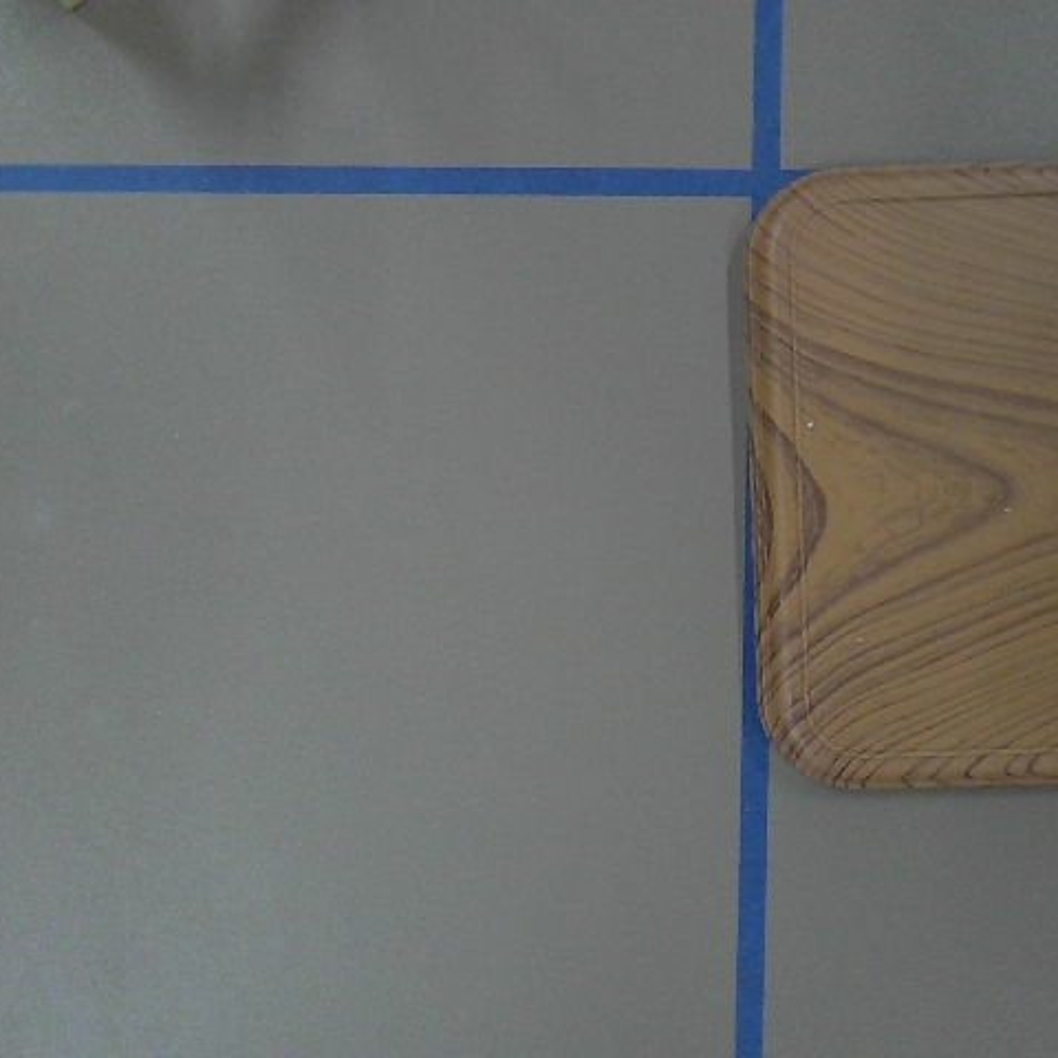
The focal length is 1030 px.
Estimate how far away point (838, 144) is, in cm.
36.8
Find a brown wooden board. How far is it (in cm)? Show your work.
Position in the image: (995, 369)
Endpoints: (990, 165), (1000, 782)
Span in the image = √((1000 − 990)² + (782 − 165)²) = 617 px
Actual span ≈ 21.4 cm
Depth = focal length × actual span / span in the image = 1030 × 21.4 / 617 = 35.7 cm
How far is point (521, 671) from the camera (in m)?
0.373
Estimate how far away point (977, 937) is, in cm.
36.8
